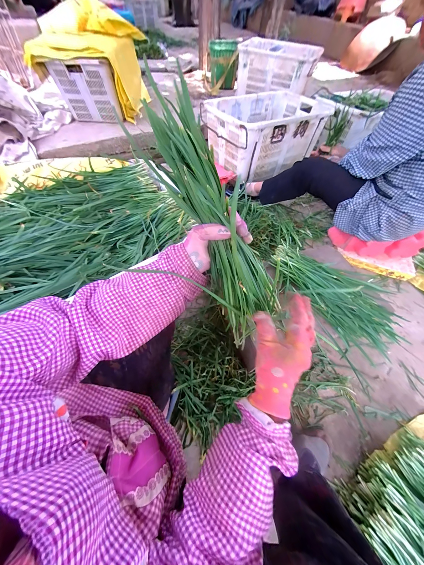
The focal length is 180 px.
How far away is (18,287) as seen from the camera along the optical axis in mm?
401

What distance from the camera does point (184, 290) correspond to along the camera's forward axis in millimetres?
324

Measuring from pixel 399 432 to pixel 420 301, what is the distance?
21.54 inches

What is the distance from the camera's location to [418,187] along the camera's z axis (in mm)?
589

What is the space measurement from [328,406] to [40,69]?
2.123 m

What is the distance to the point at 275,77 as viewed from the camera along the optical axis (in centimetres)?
160.1

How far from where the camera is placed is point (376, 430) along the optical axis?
560mm

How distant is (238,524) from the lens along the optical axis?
198mm

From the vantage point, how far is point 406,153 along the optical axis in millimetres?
557

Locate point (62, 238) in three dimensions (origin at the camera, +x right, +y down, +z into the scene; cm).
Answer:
(-36.2, -10.6, 44.6)

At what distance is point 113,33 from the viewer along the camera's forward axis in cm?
105.9

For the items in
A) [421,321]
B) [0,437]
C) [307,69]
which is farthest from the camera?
[307,69]

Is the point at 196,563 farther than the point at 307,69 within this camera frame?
No

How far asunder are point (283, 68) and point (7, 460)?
254.8 cm

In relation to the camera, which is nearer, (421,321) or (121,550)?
(121,550)

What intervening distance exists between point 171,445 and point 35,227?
559mm

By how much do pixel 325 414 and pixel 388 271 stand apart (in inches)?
27.12

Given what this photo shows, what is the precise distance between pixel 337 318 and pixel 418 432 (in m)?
0.444

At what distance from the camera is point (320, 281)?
536 millimetres

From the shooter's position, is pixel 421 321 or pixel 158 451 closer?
pixel 158 451

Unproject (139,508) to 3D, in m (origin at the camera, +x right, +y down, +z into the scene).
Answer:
(-0.084, 0.262, 0.214)

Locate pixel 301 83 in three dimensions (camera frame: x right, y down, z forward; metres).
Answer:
(0.764, -1.700, 1.572)

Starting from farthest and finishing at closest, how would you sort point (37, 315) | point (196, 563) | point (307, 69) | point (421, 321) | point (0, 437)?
point (307, 69) → point (421, 321) → point (37, 315) → point (196, 563) → point (0, 437)
